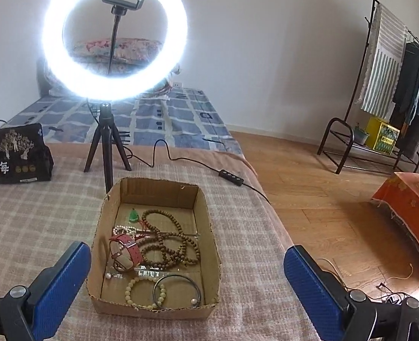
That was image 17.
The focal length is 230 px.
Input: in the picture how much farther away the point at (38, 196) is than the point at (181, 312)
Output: 16.6 centimetres.
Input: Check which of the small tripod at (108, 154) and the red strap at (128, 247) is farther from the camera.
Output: The small tripod.
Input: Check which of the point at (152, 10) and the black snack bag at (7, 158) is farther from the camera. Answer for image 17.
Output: The point at (152, 10).
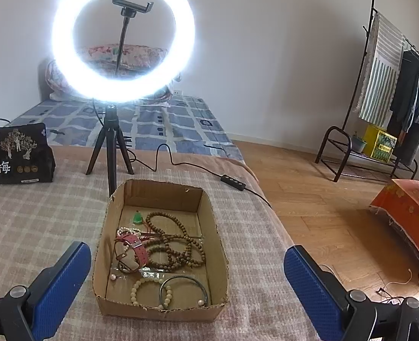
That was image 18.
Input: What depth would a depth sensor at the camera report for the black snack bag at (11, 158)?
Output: 39.2 centimetres.
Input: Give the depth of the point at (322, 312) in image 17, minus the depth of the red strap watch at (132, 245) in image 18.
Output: -23.6 centimetres.
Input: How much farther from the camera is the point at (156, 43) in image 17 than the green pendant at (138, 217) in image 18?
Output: 67.0 centimetres.
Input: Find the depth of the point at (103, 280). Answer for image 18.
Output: 27.2 centimetres.
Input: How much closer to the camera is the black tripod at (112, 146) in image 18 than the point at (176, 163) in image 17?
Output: 19.5 centimetres.
